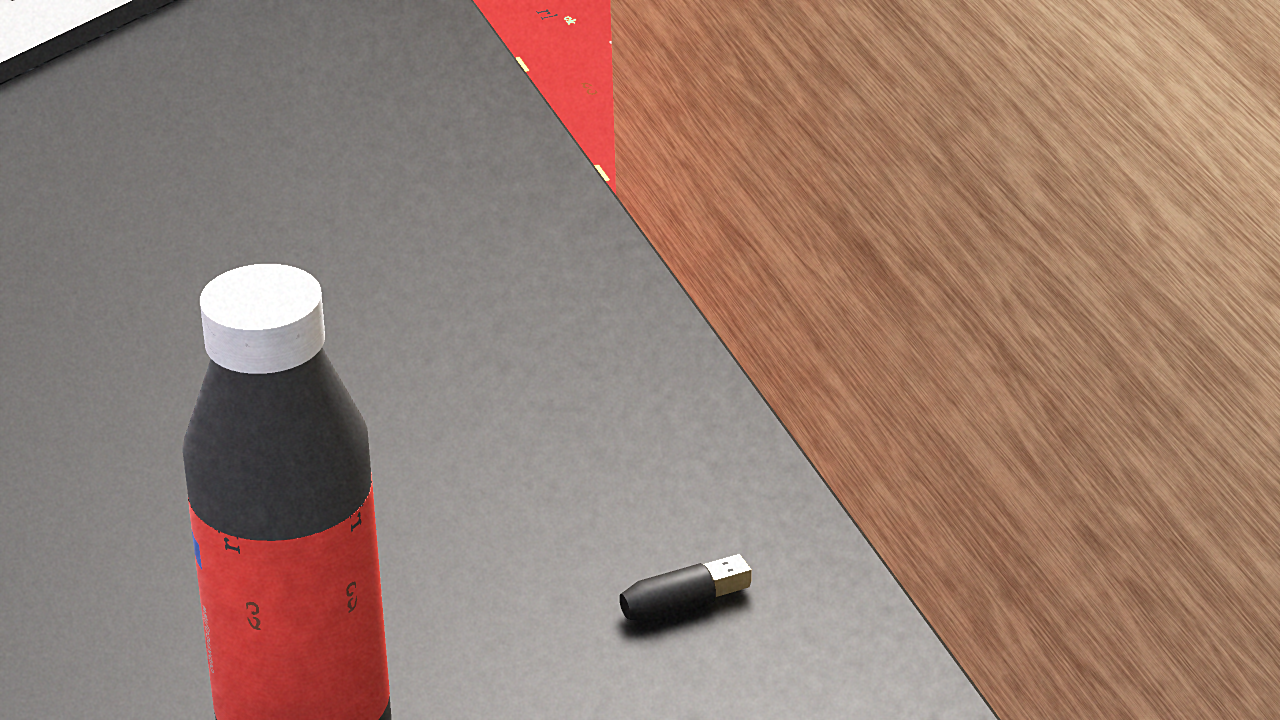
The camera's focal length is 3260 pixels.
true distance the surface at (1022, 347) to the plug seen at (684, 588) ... 51.8 cm
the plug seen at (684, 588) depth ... 92.4 cm
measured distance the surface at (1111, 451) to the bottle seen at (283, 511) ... 60.6 cm
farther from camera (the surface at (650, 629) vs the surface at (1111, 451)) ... the surface at (1111, 451)
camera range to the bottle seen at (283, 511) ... 81.6 cm
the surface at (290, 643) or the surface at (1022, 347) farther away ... the surface at (1022, 347)
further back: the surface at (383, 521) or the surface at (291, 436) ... the surface at (383, 521)
